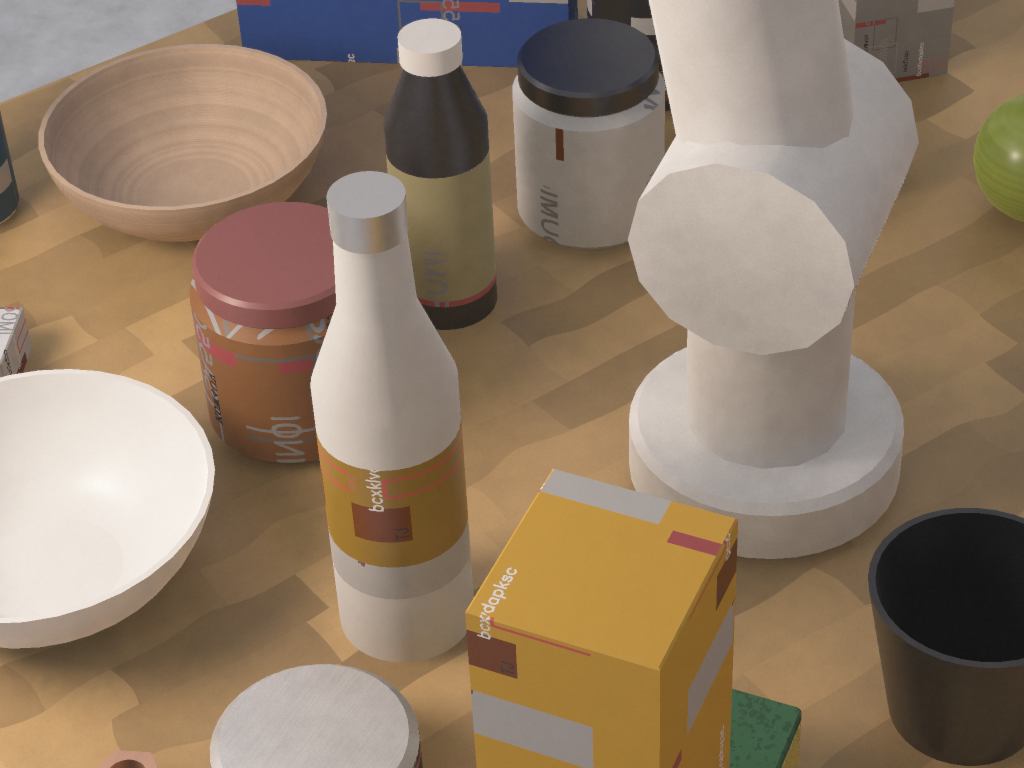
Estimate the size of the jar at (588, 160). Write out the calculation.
Actual span ≈ 11.9 cm
Opposite edges: (588, 18), (588, 248)
Apparent span = 248 − 18 = 230 px
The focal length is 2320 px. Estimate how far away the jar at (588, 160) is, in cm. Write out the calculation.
Distance = focal length × actual span ÷ apparent span = 2320 × 11.9 ÷ 230 = 120.0 cm
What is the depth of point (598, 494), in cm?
78.2
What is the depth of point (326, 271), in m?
1.057
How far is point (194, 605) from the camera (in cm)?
104.0
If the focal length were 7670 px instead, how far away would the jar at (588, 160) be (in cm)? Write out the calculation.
Distance = focal length × actual span ÷ apparent span = 7670 × 11.9 ÷ 230 = 396.8 cm
